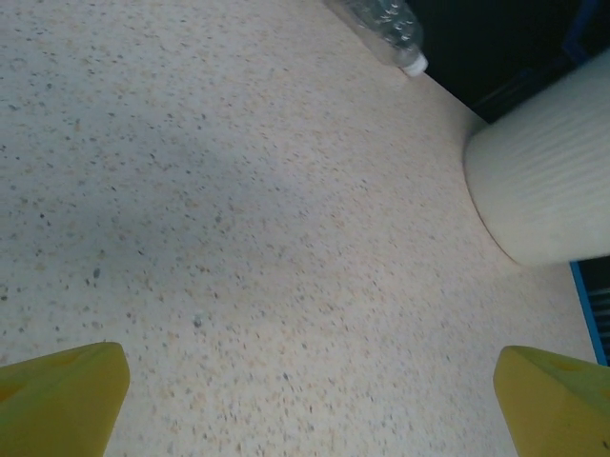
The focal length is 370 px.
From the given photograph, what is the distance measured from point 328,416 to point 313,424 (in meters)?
0.014

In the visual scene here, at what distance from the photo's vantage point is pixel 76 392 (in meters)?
0.076

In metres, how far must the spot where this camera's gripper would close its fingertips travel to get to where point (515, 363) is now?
0.048

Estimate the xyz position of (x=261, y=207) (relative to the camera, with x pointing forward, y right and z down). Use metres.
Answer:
(0.287, -0.033, -0.016)

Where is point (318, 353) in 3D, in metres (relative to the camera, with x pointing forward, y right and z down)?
(0.273, 0.010, 0.093)

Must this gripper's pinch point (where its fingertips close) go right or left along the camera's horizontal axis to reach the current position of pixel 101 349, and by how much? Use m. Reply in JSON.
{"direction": "left", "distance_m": 0.048}

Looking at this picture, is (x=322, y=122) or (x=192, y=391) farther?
(x=322, y=122)

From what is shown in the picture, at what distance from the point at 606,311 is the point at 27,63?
845 millimetres

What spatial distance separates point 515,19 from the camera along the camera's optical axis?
0.496 m

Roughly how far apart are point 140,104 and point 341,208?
0.184 meters

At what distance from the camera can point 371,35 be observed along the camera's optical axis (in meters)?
0.445

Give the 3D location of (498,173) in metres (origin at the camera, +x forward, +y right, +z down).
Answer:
(0.475, 0.249, -0.070)

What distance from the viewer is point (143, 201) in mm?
234

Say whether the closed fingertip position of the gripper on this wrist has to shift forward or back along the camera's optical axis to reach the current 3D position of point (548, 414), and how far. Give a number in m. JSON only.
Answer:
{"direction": "back", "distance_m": 0.020}

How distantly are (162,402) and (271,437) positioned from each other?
7.3cm

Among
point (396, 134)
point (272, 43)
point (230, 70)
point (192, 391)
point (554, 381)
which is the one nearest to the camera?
point (554, 381)

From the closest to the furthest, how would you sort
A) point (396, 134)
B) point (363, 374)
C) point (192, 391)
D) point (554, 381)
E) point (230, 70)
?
point (554, 381), point (192, 391), point (363, 374), point (230, 70), point (396, 134)

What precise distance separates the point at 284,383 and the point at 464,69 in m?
0.543

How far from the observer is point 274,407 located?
0.238m

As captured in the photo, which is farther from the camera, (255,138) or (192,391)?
(255,138)

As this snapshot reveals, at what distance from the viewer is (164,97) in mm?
269

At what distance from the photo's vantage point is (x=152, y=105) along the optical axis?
26.1 cm

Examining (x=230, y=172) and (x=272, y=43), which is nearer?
(x=230, y=172)

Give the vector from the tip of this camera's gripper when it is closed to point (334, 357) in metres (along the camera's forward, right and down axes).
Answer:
(0.187, 0.021, 0.064)

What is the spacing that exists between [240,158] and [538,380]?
0.252 meters

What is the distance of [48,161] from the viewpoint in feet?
0.685

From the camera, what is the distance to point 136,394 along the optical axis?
0.642 ft
